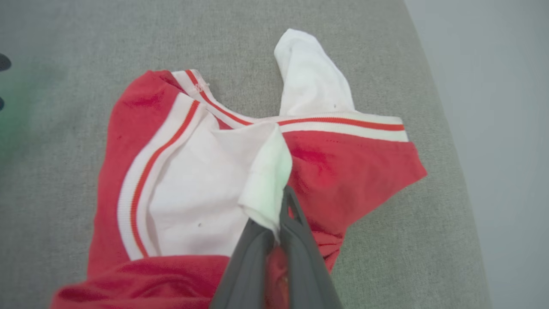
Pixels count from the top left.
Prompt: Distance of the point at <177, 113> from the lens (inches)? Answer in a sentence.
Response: The range from the camera to the point at <177, 113> is 5.9 inches.

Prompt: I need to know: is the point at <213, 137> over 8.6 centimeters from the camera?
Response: yes

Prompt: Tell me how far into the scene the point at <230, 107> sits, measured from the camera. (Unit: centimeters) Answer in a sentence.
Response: From the lens, the point at <230, 107> is about 17.0 centimeters away.

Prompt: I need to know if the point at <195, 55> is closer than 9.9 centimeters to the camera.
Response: no

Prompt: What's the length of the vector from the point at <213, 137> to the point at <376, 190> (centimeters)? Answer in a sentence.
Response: A straight line from the point at <213, 137> to the point at <376, 190> would be 11.5 centimeters long.

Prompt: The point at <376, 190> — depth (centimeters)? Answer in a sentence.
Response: From the lens, the point at <376, 190> is about 13.4 centimeters away.

